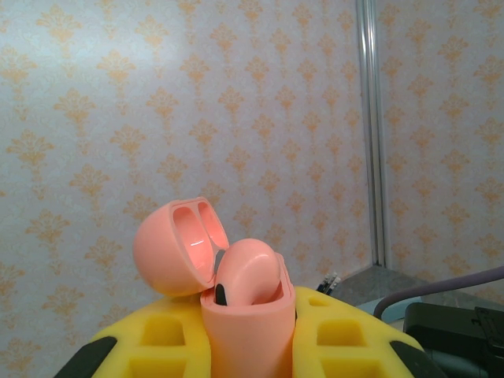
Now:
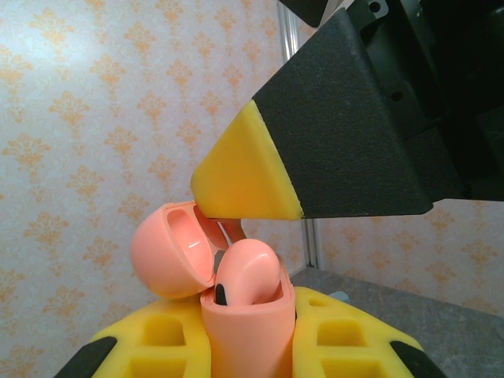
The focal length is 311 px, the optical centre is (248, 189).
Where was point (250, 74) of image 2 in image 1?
[324, 68]
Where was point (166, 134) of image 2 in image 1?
[243, 127]
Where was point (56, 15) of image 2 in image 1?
[155, 21]
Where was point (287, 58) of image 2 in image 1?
[363, 50]
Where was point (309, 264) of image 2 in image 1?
[377, 263]
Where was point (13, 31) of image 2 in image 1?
[123, 37]
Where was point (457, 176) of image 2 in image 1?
moved
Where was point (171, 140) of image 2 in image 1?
[247, 133]
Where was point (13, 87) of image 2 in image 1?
[120, 85]
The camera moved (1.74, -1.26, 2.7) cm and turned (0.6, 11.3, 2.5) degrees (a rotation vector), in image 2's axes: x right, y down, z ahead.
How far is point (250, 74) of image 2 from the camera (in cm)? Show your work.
Same point in image 1: (324, 68)
Lens distortion: small
Corrected for the turn = (324, 68) rotated by (-0.6, -11.3, -2.5) degrees = (256, 73)
Disparity in x = 256 - 250 = 6 px, too small to triangulate
Estimated depth ≈ 75.9 cm
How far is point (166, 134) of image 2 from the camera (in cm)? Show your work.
Same point in image 1: (243, 127)
Lens distortion: small
Corrected for the turn = (243, 127) rotated by (-0.6, -11.3, -2.5) degrees = (178, 131)
Disparity in x = 178 - 166 = 12 px
Pixels from centre = 178 - 248 = -70 px
Depth = (focal length × move right - pixels from centre × move ahead) / disparity = (311 × 1.74 - (-70) × 2.7) / 12 = (541.14 - (-189)) / 12 = 730.14 / 12 = 60.8 cm
